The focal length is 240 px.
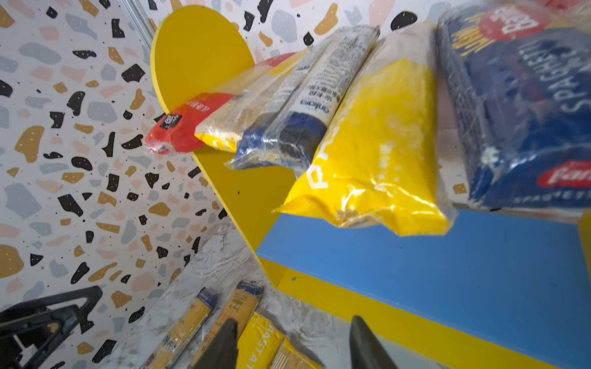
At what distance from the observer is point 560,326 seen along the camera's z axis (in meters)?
0.276

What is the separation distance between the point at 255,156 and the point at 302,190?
80mm

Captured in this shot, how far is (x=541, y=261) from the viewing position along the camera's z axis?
1.083ft

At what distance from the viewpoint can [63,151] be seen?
0.562 meters

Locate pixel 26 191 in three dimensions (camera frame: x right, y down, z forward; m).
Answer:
(-0.585, 0.015, 0.518)

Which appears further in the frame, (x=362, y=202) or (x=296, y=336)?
(x=296, y=336)

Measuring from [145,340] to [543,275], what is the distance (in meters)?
0.802

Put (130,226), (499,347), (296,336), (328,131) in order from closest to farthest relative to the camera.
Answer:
(328,131)
(499,347)
(296,336)
(130,226)

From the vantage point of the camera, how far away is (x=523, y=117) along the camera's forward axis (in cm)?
10.2

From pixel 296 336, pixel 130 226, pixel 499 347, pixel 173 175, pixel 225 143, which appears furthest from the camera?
pixel 173 175

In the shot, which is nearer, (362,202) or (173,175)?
(362,202)

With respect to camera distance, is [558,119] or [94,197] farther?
[94,197]

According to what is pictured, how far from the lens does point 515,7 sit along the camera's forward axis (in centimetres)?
18.1

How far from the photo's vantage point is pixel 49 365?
1.830ft

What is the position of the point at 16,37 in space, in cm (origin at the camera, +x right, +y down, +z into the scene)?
(-56.7, -27.9, 49.3)

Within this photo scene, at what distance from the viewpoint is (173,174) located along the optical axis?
77.3 cm

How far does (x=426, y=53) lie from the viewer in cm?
21.9

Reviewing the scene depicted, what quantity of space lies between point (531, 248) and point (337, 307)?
33.5 centimetres

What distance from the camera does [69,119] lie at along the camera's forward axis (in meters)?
0.566

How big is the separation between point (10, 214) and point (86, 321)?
30.1cm

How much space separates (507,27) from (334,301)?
489mm

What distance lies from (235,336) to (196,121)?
27.2cm

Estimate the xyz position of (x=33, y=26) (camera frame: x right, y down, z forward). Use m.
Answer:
(-0.550, -0.310, 0.511)
